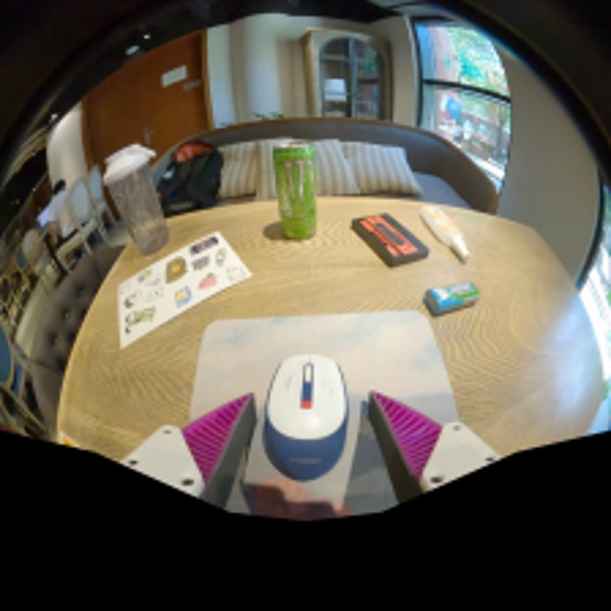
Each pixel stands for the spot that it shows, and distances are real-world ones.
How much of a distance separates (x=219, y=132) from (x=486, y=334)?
5.248ft

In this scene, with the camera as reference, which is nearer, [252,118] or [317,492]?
[317,492]

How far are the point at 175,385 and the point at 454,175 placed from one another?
4.902 feet

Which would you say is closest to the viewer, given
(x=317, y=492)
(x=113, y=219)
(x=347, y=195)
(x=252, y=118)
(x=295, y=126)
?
(x=317, y=492)

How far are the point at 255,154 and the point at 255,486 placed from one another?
133.3cm

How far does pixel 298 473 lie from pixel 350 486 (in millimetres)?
48

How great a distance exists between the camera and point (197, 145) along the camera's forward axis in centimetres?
108.5

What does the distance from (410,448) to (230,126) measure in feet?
5.35

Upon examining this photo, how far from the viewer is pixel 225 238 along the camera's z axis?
1.262 feet

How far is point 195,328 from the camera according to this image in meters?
0.27

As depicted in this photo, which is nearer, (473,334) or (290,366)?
(290,366)

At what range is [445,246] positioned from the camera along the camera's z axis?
354mm

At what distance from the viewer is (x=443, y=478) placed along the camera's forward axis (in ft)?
0.18

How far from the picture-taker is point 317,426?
153 millimetres

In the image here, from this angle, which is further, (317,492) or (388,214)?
(388,214)

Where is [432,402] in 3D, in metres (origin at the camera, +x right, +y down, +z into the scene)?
(0.123, 0.094, 0.194)

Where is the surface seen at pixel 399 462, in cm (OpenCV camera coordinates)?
(4.1, 6.8, 8.1)

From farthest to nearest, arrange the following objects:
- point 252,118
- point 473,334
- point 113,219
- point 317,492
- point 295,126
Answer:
point 113,219 > point 252,118 > point 295,126 > point 473,334 > point 317,492

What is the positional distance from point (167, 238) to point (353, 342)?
396 millimetres

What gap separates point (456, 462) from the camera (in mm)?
62

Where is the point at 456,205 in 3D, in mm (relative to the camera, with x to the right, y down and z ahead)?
(715, -470, 889)

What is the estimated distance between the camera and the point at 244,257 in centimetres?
34.7

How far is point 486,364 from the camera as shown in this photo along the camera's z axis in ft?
0.69
